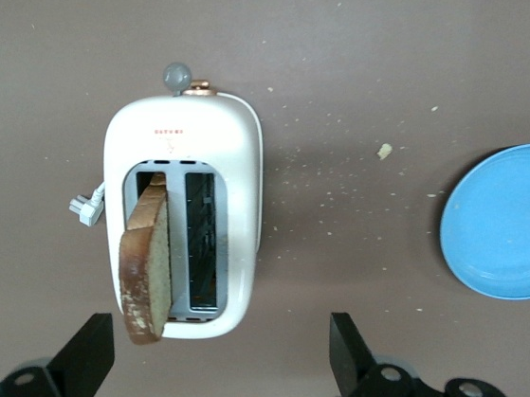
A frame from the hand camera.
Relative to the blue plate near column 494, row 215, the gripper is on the left.
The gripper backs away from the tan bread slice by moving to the right.
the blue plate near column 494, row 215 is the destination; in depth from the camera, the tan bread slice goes farther
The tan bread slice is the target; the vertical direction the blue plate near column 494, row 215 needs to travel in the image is down.
